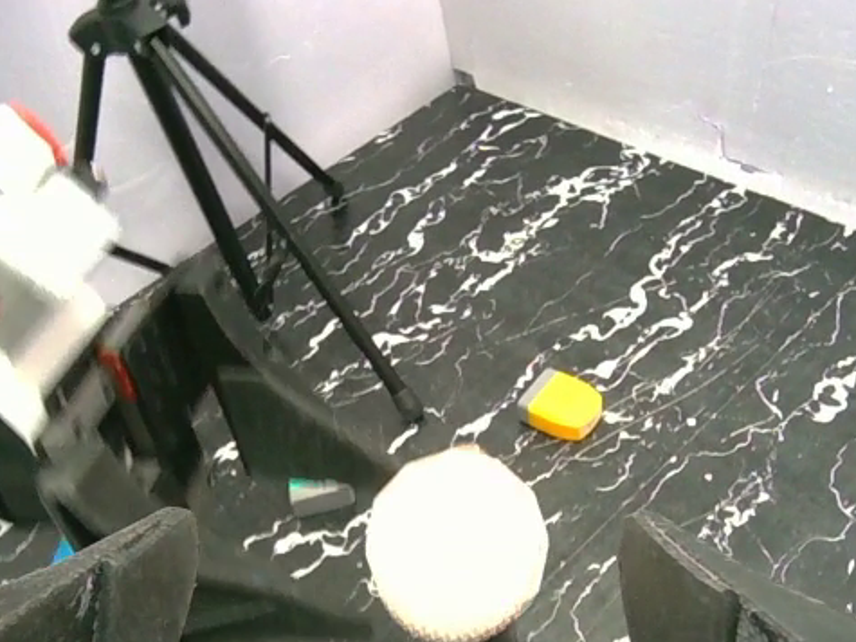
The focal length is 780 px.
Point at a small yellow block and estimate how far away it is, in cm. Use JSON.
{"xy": [557, 406], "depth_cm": 56.0}
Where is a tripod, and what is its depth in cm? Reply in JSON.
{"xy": [127, 29], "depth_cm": 47.9}
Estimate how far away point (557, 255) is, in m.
0.70
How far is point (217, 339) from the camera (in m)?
0.30
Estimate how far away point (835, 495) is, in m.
0.50
